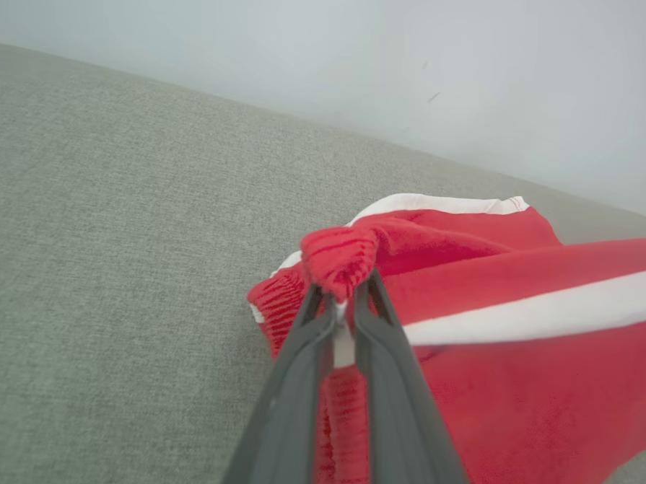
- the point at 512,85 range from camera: 19 inches
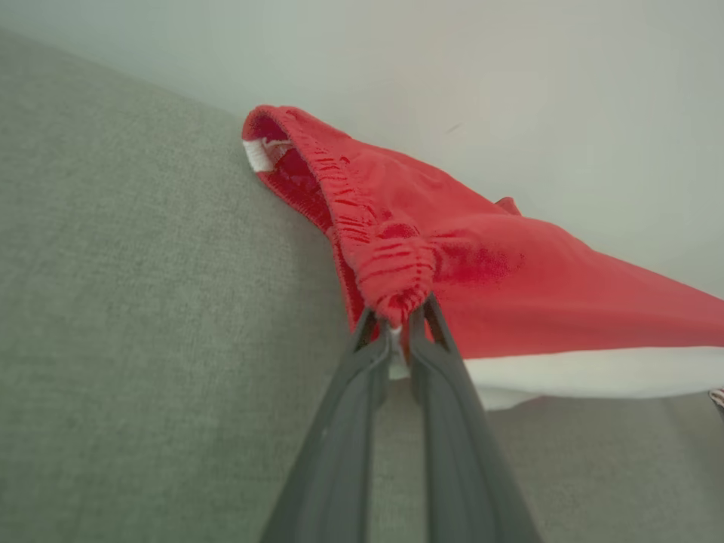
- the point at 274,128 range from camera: 8 inches
